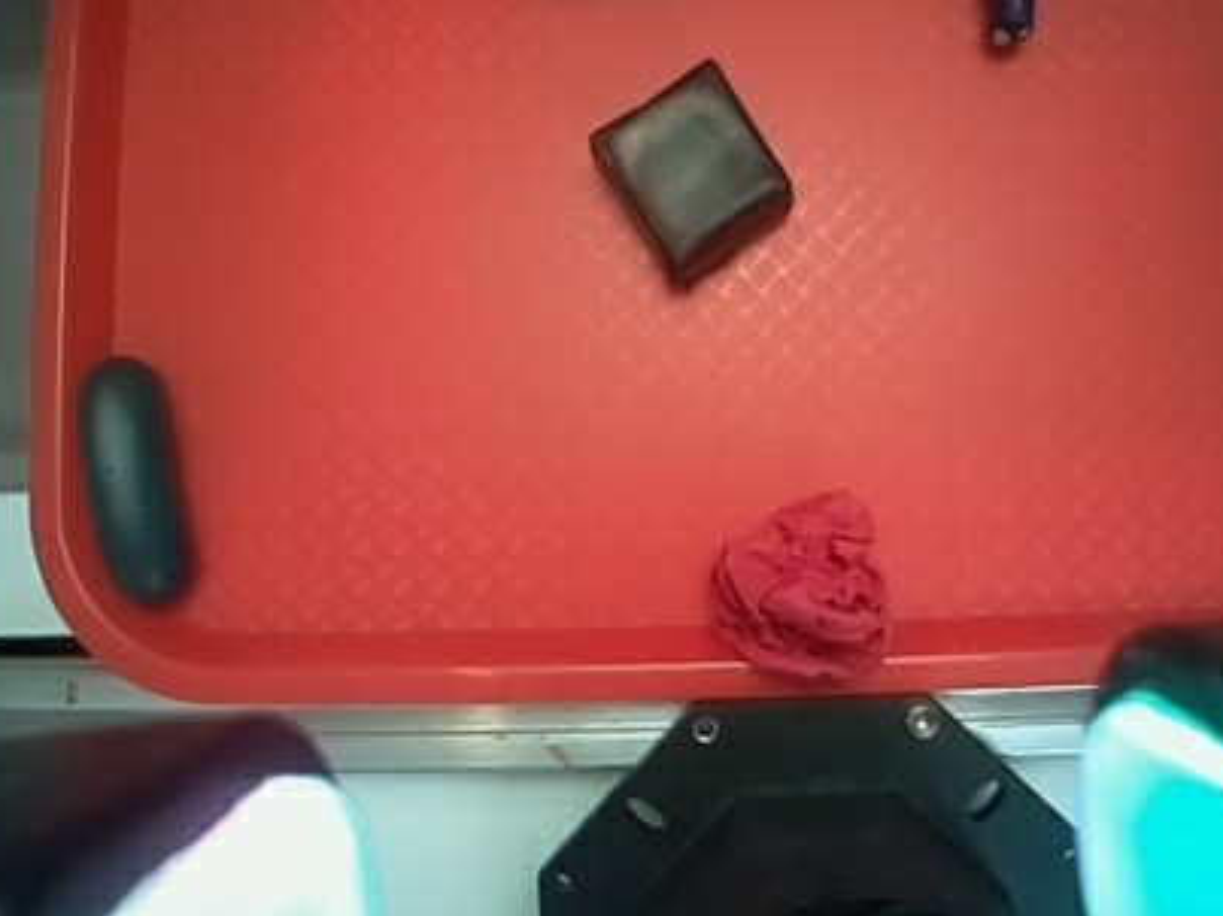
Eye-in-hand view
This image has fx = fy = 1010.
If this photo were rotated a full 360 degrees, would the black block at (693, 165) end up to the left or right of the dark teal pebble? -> right
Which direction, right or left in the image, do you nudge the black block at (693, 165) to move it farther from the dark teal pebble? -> right
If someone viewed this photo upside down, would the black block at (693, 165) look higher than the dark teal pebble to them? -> no
